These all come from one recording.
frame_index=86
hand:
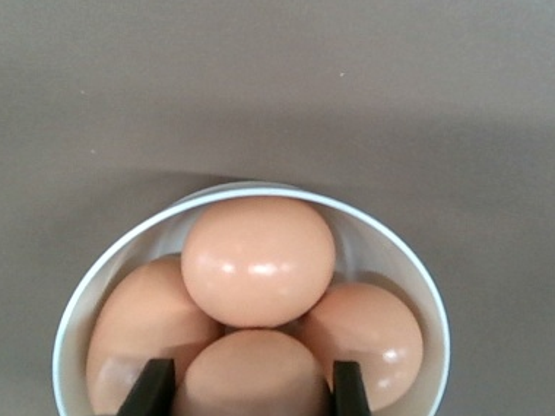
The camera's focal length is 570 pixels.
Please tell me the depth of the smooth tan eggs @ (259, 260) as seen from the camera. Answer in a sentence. That's 0.154 m.
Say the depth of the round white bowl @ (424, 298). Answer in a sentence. I'd estimate 0.179 m.
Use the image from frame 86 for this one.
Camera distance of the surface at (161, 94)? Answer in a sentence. It's roughly 0.186 m from the lens.
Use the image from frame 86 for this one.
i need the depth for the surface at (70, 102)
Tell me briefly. Looks like 0.184 m.
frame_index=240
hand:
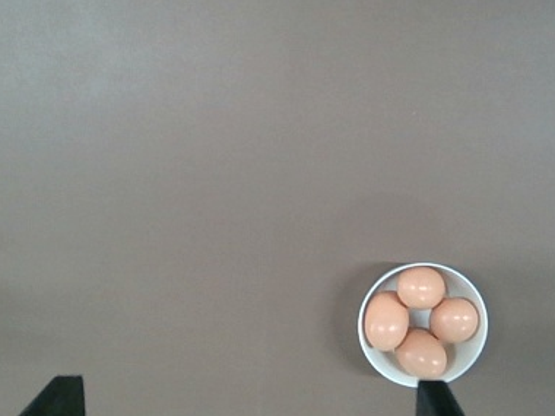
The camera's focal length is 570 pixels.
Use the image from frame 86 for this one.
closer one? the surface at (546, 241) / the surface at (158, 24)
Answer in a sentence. The closer one is the surface at (158, 24).
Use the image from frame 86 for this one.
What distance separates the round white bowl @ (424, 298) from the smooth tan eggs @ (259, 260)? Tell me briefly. 0.059 m
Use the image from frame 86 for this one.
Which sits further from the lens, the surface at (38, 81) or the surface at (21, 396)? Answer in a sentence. My answer is the surface at (21, 396).
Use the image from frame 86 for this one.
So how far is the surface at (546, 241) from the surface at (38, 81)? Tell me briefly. 0.194 m
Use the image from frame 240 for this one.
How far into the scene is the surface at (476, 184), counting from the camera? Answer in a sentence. I'd say 0.545 m.
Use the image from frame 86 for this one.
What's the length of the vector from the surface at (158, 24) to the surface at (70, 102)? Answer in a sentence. They're about 0.038 m apart.
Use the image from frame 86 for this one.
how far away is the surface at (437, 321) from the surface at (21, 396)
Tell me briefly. About 0.158 m.
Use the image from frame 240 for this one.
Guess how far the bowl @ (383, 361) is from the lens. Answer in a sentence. I'd say 0.534 m.
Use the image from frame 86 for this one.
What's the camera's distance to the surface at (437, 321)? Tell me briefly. Looks like 0.176 m.
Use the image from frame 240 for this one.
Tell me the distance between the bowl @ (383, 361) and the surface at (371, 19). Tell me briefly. About 0.323 m.
